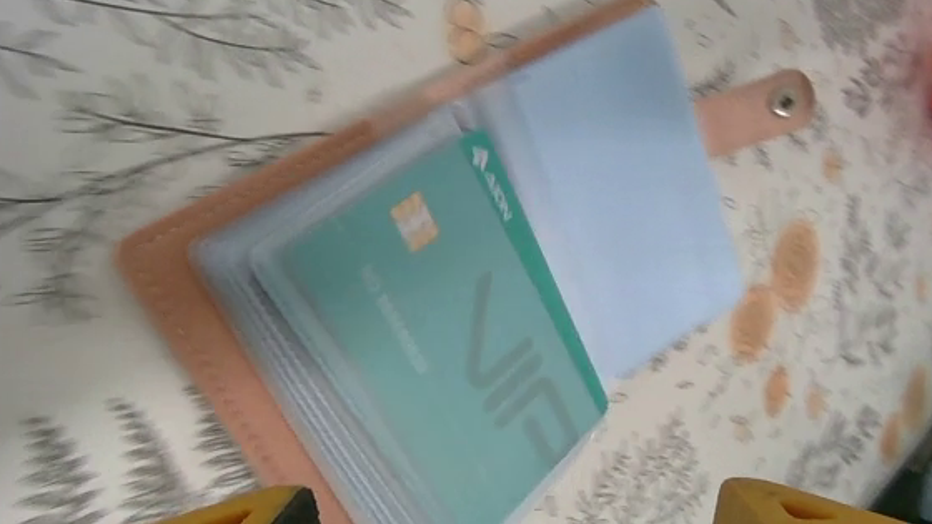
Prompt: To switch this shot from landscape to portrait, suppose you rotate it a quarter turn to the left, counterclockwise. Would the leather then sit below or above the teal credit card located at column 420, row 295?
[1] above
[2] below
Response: [1]

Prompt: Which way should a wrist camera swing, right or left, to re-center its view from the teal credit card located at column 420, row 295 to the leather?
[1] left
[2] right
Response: [2]

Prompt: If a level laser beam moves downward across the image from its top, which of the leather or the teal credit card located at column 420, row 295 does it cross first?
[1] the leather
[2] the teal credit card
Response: [1]

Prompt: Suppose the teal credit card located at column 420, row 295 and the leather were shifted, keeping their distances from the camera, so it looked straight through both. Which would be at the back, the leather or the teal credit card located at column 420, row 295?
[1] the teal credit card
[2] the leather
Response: [2]

